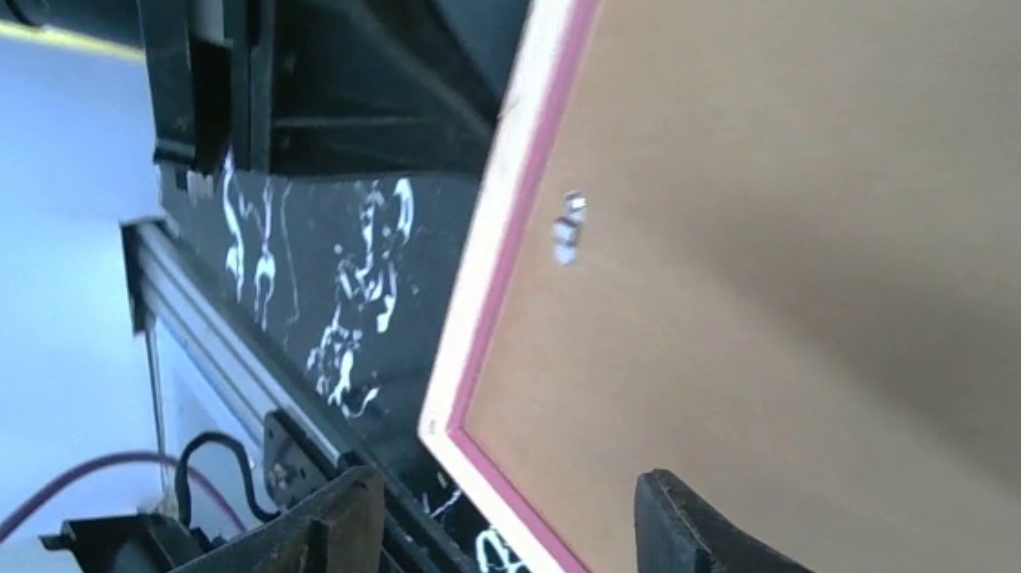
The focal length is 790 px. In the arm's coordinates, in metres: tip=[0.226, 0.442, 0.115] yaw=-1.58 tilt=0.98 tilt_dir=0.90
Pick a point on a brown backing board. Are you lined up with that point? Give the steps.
Brown backing board: at (927, 311)
Where the gripper would land if it went straight down: (769, 384)
Offset right in the image ≈ 0.036 m
Offset up in the image ≈ 0.025 m
Image right, in the arm's axes = (cos(yaw), sin(yaw)) = (cos(-1.58), sin(-1.58)) = (-0.009, -1.000)
Image up, in the arm's axes = (-sin(yaw), cos(yaw)) = (1.000, -0.009)
Move = offset right * image right + offset up * image up = 0.036 * (-0.009, -1.000) + 0.025 * (1.000, -0.009) = (0.025, -0.036) m
New position = tip + move = (0.226, 0.442) + (0.025, -0.036) = (0.251, 0.406) m
Distance to move = sqrt(0.025^2 + (-0.036)^2) = 0.044 m
Lined up (within 0.02 m)? 0.044 >= 0.02, so no
